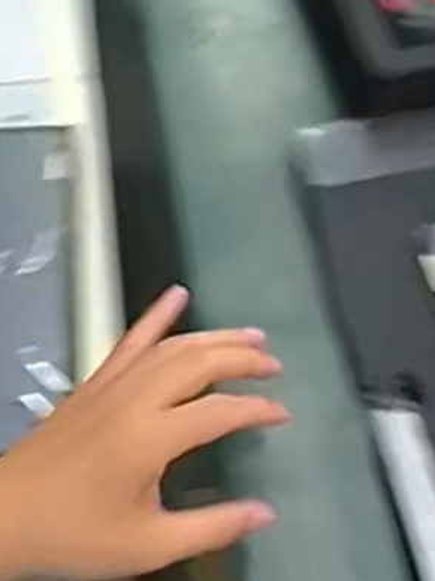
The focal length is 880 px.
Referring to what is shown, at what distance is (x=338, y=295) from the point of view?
538 mm

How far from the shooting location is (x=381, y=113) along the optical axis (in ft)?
1.911

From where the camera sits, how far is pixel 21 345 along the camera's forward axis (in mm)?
604

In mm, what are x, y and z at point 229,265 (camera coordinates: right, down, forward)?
(8, -16, 586)

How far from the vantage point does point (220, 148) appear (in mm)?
632

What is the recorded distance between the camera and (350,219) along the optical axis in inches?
21.94

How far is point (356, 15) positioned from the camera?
23.01 inches

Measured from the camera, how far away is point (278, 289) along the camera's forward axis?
1.839 ft

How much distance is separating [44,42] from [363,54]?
50.4cm

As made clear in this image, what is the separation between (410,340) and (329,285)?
65 millimetres

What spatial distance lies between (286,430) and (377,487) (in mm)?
62

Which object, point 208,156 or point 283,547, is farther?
point 208,156

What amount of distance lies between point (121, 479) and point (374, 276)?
0.208m

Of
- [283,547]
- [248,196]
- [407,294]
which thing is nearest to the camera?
[283,547]

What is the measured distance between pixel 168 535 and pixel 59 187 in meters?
0.321

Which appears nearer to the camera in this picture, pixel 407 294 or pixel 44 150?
pixel 407 294

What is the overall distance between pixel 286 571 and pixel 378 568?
0.159 feet

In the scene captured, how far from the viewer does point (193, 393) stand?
43.2 cm

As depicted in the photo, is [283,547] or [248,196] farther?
[248,196]

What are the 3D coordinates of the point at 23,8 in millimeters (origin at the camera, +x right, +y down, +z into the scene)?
(-211, -308, 964)

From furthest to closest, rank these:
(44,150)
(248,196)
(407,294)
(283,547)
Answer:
(44,150)
(248,196)
(407,294)
(283,547)

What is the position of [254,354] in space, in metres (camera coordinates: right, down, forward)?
(0.020, 0.033, 0.458)

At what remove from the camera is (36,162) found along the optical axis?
659 millimetres
